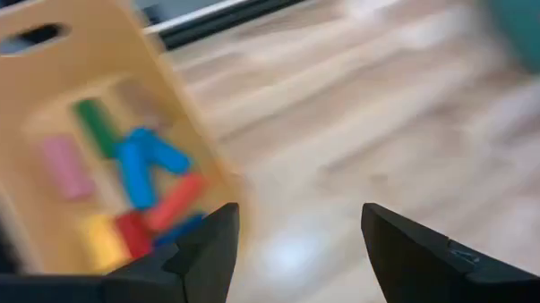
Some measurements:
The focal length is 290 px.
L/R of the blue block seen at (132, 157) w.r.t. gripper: left
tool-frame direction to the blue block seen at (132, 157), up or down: down
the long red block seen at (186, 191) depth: 13 inches
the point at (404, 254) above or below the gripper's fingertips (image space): below
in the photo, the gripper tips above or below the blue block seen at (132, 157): below
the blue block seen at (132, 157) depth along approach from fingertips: 8 inches
